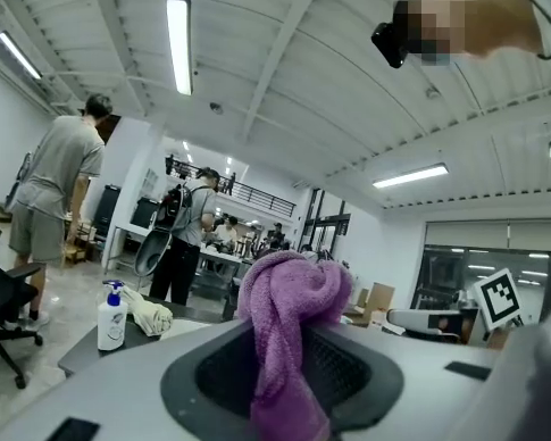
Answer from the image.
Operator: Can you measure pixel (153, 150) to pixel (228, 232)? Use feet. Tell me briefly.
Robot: roughly 6.9 ft
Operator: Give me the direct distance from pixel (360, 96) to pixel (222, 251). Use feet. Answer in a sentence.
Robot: My estimate is 9.9 ft.
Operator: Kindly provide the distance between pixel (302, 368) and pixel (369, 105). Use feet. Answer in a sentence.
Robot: It's about 7.6 ft.
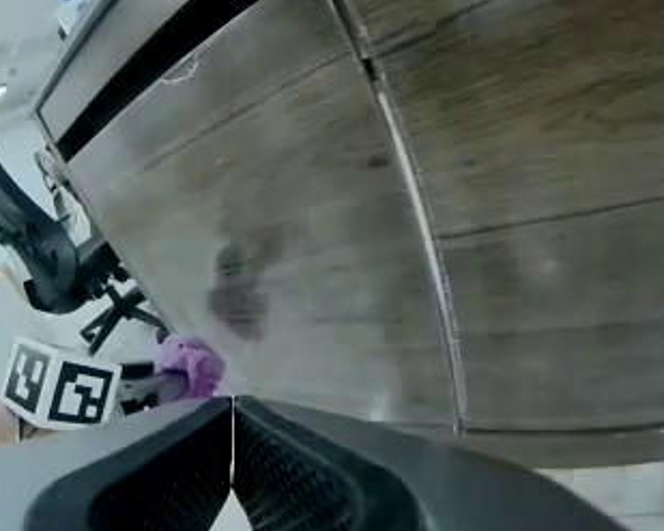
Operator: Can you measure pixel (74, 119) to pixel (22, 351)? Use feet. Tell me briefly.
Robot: roughly 0.8 ft
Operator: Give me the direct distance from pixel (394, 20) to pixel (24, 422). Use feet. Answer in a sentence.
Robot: My estimate is 1.3 ft.
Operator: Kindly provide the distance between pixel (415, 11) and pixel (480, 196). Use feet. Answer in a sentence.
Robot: It's about 0.4 ft.
